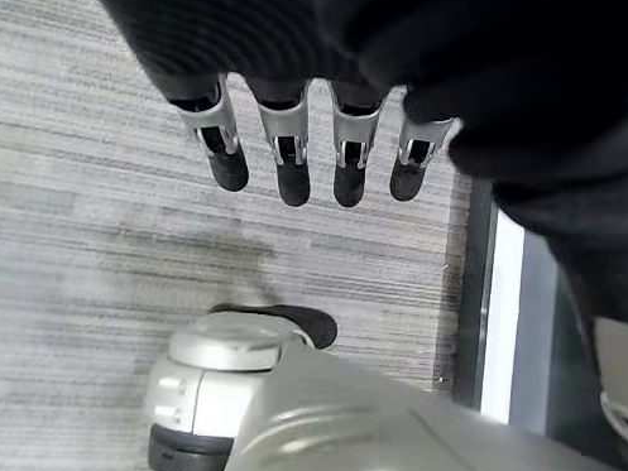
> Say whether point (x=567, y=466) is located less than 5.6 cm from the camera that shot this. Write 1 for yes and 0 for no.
0
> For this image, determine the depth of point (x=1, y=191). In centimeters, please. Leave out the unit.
50.9
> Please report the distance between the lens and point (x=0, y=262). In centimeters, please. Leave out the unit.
50.6
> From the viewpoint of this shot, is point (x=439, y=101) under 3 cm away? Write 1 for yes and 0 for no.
0
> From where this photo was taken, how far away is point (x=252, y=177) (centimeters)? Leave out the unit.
54.8
